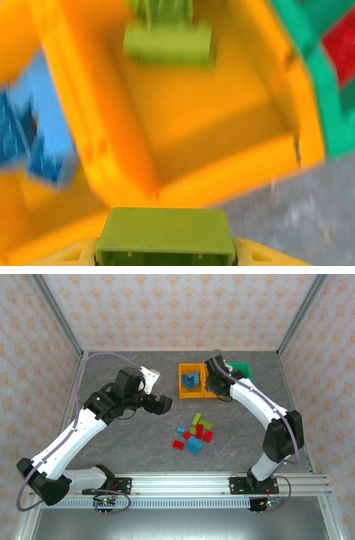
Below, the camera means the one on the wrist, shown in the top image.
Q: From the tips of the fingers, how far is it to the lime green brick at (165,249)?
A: I'd put it at 0.017 m.
